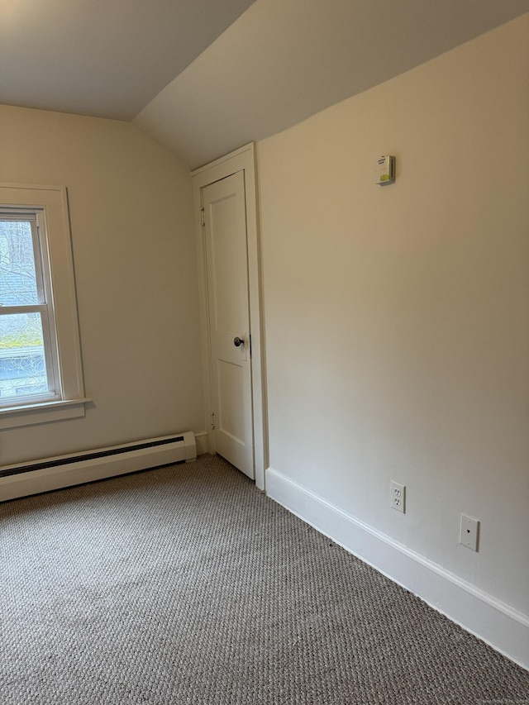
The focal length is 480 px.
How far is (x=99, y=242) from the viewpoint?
3074mm

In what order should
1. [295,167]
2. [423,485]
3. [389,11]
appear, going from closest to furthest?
1. [389,11]
2. [423,485]
3. [295,167]

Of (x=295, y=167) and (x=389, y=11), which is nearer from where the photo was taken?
(x=389, y=11)

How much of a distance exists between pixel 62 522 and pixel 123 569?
25.3 inches

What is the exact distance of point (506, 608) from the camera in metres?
1.63

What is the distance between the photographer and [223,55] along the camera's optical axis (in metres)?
2.15

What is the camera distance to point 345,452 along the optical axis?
228 cm

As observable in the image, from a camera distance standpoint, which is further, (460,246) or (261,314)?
(261,314)

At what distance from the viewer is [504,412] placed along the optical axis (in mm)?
1584

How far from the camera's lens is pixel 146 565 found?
87.7 inches

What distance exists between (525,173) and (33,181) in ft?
8.57

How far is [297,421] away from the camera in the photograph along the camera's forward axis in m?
2.60

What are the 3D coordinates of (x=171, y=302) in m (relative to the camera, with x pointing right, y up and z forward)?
(-0.65, 0.35, 3.37)

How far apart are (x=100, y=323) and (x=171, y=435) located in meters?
0.93

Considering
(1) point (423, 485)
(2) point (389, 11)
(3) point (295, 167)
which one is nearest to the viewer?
(2) point (389, 11)

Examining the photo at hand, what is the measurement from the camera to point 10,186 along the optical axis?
2.77 m

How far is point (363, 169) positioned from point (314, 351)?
2.88 ft

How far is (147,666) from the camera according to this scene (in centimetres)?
164

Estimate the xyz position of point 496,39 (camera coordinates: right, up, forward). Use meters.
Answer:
(0.71, 0.96, 1.47)

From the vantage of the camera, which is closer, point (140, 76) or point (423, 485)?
point (423, 485)

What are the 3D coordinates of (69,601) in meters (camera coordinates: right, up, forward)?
(-0.81, -1.03, 1.99)

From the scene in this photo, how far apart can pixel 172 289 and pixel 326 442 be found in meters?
1.62

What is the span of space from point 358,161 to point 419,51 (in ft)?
1.51
